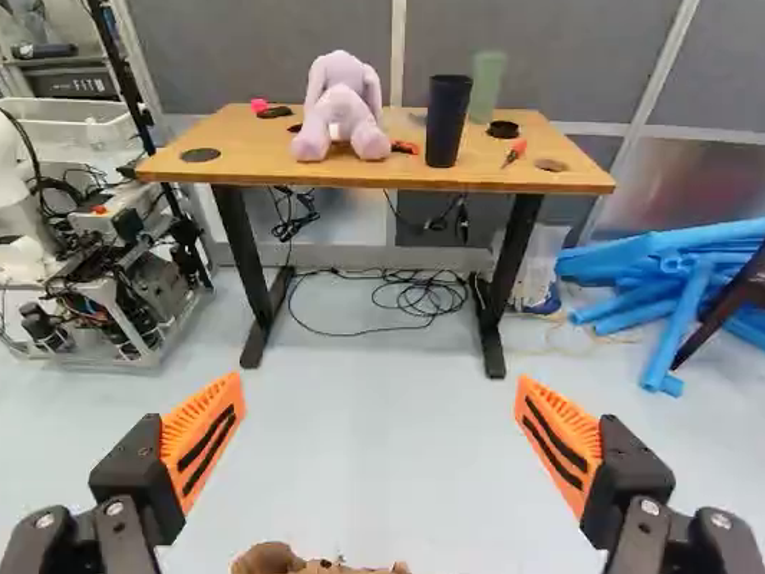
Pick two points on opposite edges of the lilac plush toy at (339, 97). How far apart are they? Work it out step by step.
Real span ~ 19.2 cm
Endpoints: (338, 50), (340, 139)
Span in pixels = sqrt((340 - 338)**2 + (139 - 50)**2) = 89 px
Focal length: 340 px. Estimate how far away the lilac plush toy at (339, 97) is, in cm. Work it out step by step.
Depth = focal length * real span / span in pixels = 340 * 19.2 / 89 = 73.3 cm
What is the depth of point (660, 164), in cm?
124.0
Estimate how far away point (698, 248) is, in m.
1.168
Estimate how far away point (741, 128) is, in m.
1.139
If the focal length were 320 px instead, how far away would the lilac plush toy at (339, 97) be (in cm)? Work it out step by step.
Depth = focal length * real span / span in pixels = 320 * 19.2 / 89 = 69.0 cm
